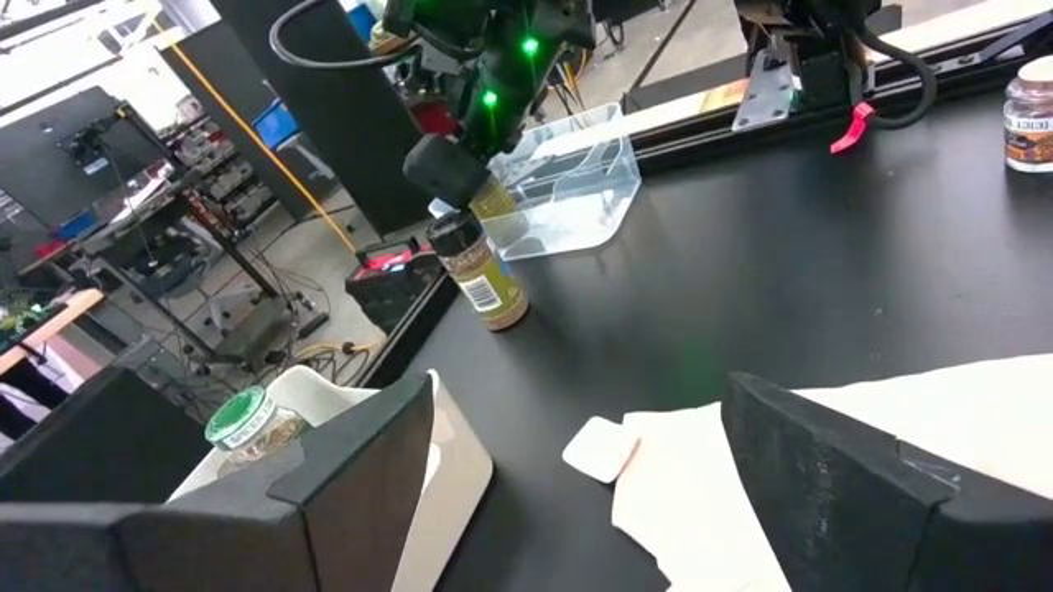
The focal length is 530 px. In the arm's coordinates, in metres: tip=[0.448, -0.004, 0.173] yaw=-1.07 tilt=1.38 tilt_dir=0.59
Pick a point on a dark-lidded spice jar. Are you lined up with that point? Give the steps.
Dark-lidded spice jar: at (489, 278)
Spot straight below the gripper: below the picture
Error right in the picture ≈ -0.104 m
Error up in the picture ≈ 0.304 m
Picture right, in the arm's axes = (cos(yaw), sin(yaw)) = (cos(-1.07), sin(-1.07)) = (0.480, -0.877)
Picture up, in the arm's axes = (-sin(yaw), cos(yaw)) = (0.877, 0.480)
Move = error right * picture right + error up * picture up = -0.104 * (0.480, -0.877) + 0.304 * (0.877, 0.480) = (0.217, 0.237) m
New position = tip + move = (0.448, -0.004) + (0.217, 0.237) = (0.665, 0.233) m
Length of the move = sqrt(0.217^2 + 0.237^2) = 0.321 m
Lined up (within 0.02 m)? 0.321 >= 0.02, so no
